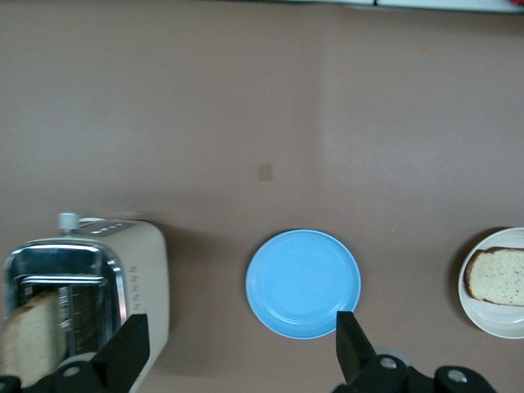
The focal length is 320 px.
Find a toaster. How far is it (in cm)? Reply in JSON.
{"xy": [106, 265], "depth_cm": 39.1}
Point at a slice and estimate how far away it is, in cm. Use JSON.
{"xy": [494, 276], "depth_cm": 54.5}
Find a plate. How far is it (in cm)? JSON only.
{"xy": [303, 277], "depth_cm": 56.9}
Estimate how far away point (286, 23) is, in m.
0.53
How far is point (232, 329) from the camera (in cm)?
58.7
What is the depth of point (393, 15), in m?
0.53
